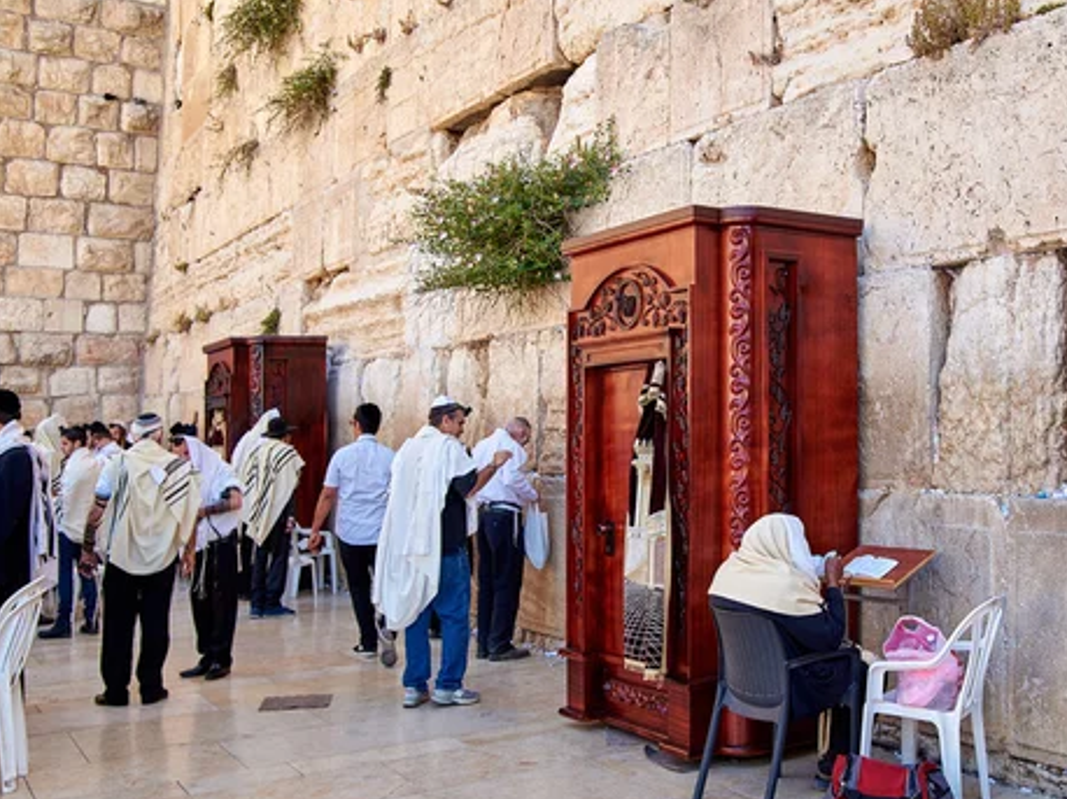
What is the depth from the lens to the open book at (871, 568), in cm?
455.1
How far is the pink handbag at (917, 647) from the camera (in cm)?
414.5
